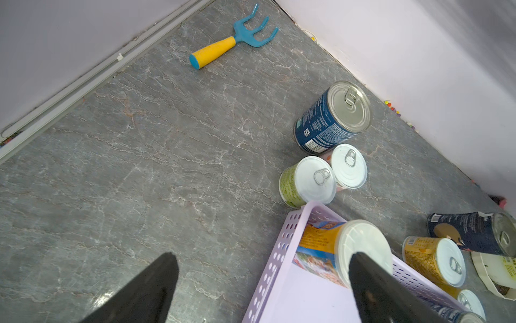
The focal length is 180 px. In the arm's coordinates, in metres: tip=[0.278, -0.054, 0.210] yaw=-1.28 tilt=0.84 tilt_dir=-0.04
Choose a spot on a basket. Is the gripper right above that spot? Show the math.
Basket: at (293, 296)
Going straight down, the gripper lands at: (214, 236)
Gap right in the image ≈ 0.128 m
Gap up in the image ≈ -0.086 m
Image right, in the arm's axes = (cos(yaw), sin(yaw)) = (cos(-1.28), sin(-1.28)) = (0.287, -0.958)
Image up, in the arm's axes = (-sin(yaw), cos(yaw)) = (0.958, 0.287)
Move = gap right · image right + gap up · image up = 0.128 · (0.287, -0.958) + (-0.086) · (0.958, 0.287) = (-0.046, -0.147) m
New position = tip + move = (0.278, -0.054) + (-0.046, -0.147) = (0.232, -0.201) m
Length of the move = √((-0.046)² + (-0.147)²) = 0.154 m
Lined up (within 0.02 m)? 0.154 ≥ 0.02, so no
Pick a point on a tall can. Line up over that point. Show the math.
Tall can: at (337, 117)
Going straight down, the gripper lands at: (214, 236)
Gap right in the image ≈ 0.154 m
Gap up in the image ≈ 0.158 m
Image right, in the arm's axes = (cos(yaw), sin(yaw)) = (cos(-1.28), sin(-1.28)) = (0.287, -0.958)
Image up, in the arm's axes = (-sin(yaw), cos(yaw)) = (0.958, 0.287)
Move = gap right · image right + gap up · image up = 0.154 · (0.287, -0.958) + 0.158 · (0.958, 0.287) = (0.196, -0.102) m
New position = tip + move = (0.278, -0.054) + (0.196, -0.102) = (0.474, -0.156) m
Length of the move = √(0.196² + (-0.102)²) = 0.221 m
Lined up already (within 0.02 m)? 0.221 ≥ 0.02, so no
